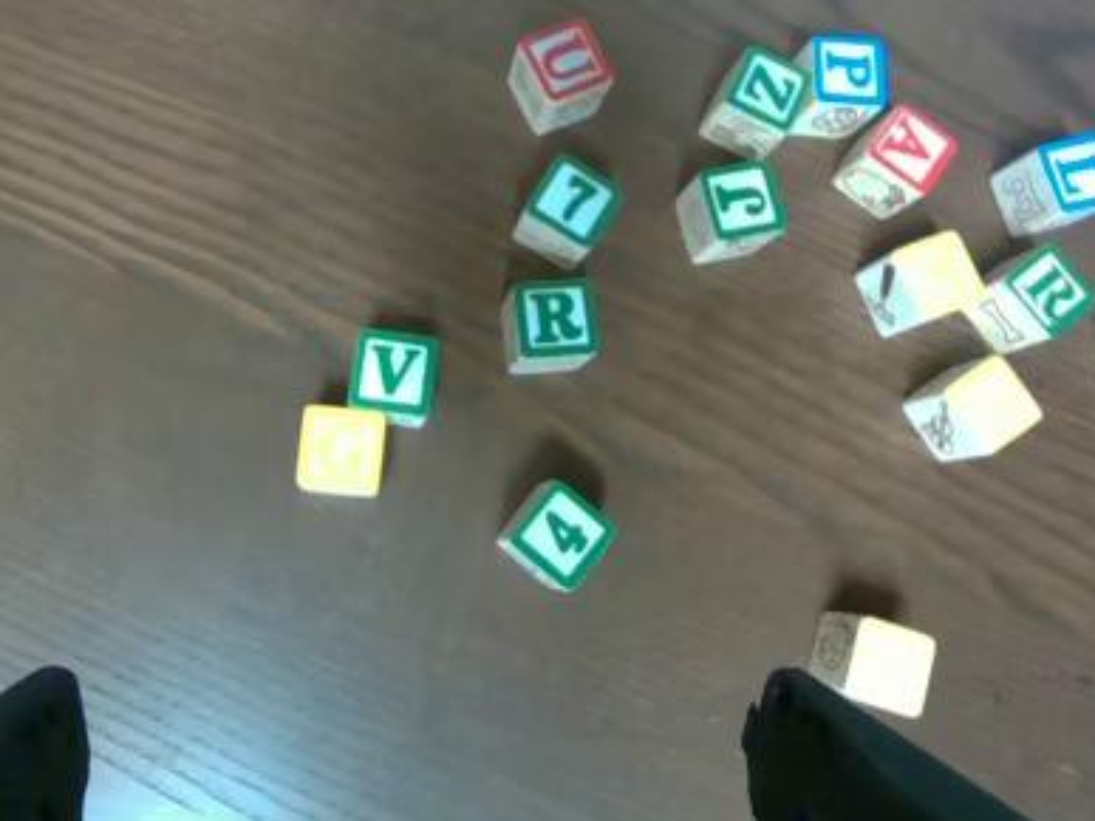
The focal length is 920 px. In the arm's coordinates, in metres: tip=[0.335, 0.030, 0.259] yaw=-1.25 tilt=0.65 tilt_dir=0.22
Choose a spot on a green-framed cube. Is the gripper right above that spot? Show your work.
Green-framed cube: pixel (394, 355)
Where the gripper would land: (352, 613)
Gap right in the picture: about 0.013 m
Gap up in the picture: about 0.095 m
Picture right, in the arm's axes = (cos(yaw), sin(yaw)) = (cos(-1.25), sin(-1.25)) = (0.315, -0.949)
Picture up, in the arm's axes = (-sin(yaw), cos(yaw)) = (0.949, 0.315)
Move = gap right * picture right + gap up * picture up = 0.013 * (0.315, -0.949) + 0.095 * (0.949, 0.315) = (0.094, 0.018) m
Goal = tip + move = (0.335, 0.030) + (0.094, 0.018) = (0.429, 0.048) m
Length of the move = sqrt(0.094^2 + 0.018^2) = 0.096 m
Lined up (within 0.02 m)? 0.096 >= 0.02, so no
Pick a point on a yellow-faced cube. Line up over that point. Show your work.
Yellow-faced cube: pixel (343, 434)
Where the gripper would land: (352, 613)
Gap right in the picture: about -0.006 m
Gap up in the picture: about 0.065 m
Picture right, in the arm's axes = (cos(yaw), sin(yaw)) = (cos(-1.25), sin(-1.25)) = (0.315, -0.949)
Picture up, in the arm's axes = (-sin(yaw), cos(yaw)) = (0.949, 0.315)
Move = gap right * picture right + gap up * picture up = -0.006 * (0.315, -0.949) + 0.065 * (0.949, 0.315) = (0.060, 0.026) m
Goal = tip + move = (0.335, 0.030) + (0.060, 0.026) = (0.395, 0.056) m
Length of the move = sqrt(0.060^2 + 0.026^2) = 0.065 m
Lined up before the move (within 0.02 m)? 0.065 >= 0.02, so no
